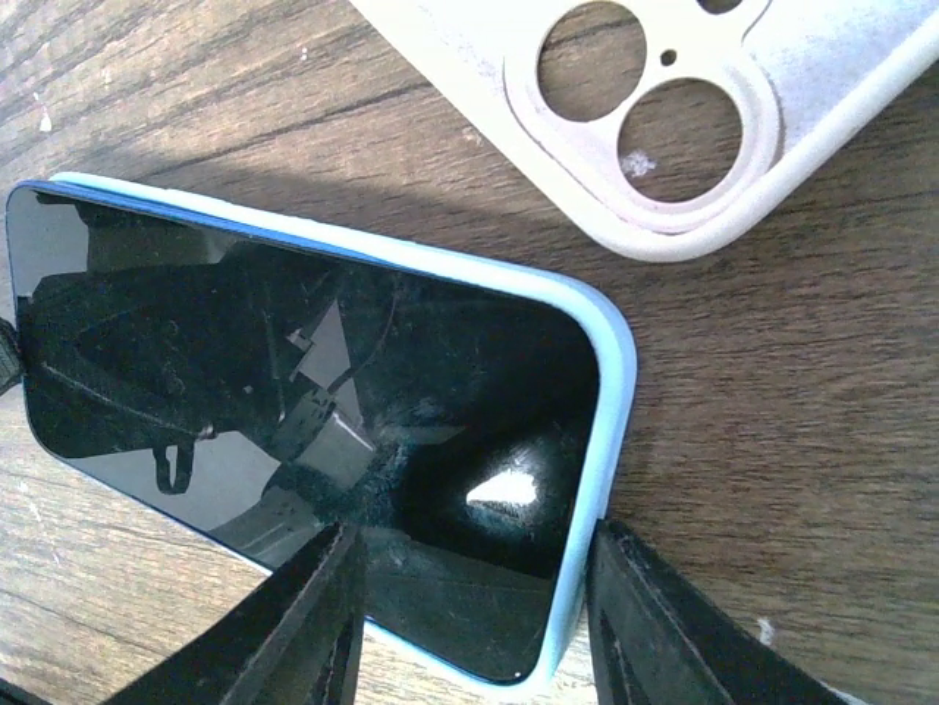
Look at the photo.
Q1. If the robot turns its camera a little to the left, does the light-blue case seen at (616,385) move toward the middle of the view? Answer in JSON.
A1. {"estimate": "no"}

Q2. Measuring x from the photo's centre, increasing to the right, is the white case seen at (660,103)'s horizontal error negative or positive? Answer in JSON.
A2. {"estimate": "positive"}

